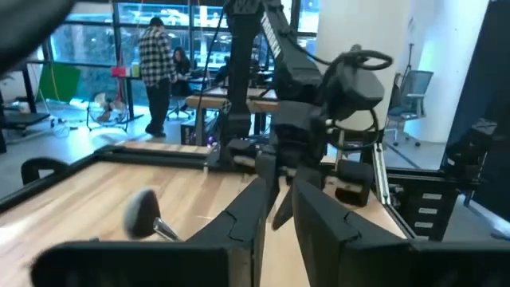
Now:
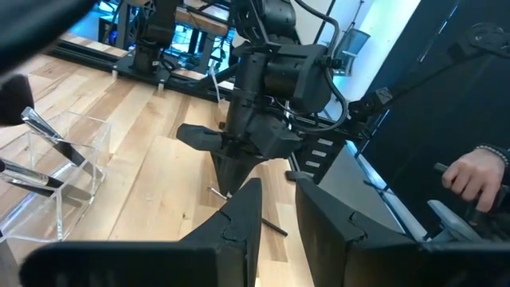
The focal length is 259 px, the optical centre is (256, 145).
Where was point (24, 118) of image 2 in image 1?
[154, 228]
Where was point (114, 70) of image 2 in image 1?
[205, 167]
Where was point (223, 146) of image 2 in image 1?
hidden
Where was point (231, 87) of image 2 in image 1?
hidden
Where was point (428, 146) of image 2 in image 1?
out of view
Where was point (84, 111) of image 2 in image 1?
[189, 209]
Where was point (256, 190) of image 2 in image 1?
on the gripper
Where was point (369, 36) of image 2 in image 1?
[432, 73]
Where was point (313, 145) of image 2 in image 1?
[418, 202]
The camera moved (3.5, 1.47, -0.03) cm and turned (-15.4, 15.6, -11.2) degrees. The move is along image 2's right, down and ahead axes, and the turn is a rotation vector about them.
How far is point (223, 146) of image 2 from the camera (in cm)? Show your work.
Match in image 1: hidden, so can't triangulate
Estimated depth ≈ 35.9 cm
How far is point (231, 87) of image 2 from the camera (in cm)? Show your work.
Match in image 1: hidden, so can't triangulate
Estimated depth ≈ 77.5 cm
